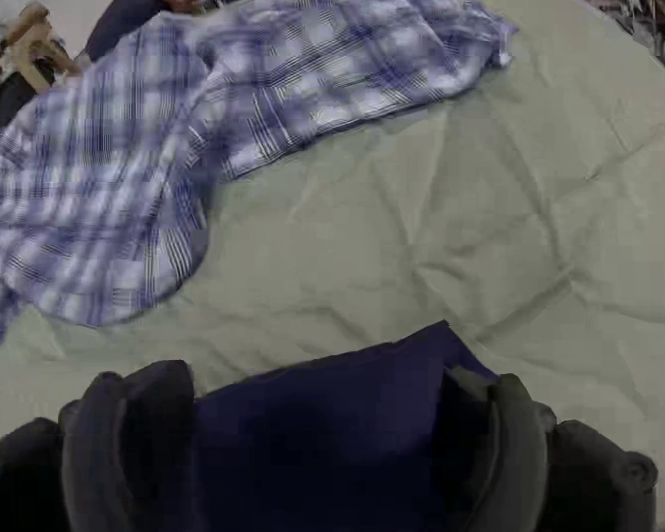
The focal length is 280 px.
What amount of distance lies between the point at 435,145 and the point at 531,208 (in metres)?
0.055

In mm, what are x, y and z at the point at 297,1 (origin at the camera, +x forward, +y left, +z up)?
(142, 20, 193)

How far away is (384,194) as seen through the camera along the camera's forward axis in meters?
0.117

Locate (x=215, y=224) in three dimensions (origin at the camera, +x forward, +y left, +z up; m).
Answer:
(0.122, 0.055, 0.019)

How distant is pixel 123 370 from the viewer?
10.1 centimetres

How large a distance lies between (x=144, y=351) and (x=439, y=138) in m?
0.174

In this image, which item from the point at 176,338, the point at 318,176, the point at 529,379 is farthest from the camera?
the point at 318,176

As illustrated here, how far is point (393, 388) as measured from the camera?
90mm

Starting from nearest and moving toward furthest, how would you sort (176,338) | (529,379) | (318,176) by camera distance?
1. (529,379)
2. (176,338)
3. (318,176)

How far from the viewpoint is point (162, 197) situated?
0.380 ft

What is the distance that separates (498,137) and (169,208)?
0.170 meters

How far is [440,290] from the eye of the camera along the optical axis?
0.100 metres

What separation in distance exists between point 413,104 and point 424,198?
6.4 cm

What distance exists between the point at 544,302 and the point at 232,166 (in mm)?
157

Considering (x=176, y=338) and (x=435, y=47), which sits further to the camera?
(x=435, y=47)

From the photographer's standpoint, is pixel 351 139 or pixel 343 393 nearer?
pixel 343 393

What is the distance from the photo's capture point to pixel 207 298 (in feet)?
0.359

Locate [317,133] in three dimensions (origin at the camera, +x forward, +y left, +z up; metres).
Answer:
(0.134, 0.007, 0.068)

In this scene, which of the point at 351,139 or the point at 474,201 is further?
the point at 351,139

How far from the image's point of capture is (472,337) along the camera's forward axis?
9.2 centimetres

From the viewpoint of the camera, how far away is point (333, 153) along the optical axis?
129 millimetres

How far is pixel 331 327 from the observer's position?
0.328ft

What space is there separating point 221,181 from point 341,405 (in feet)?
0.381
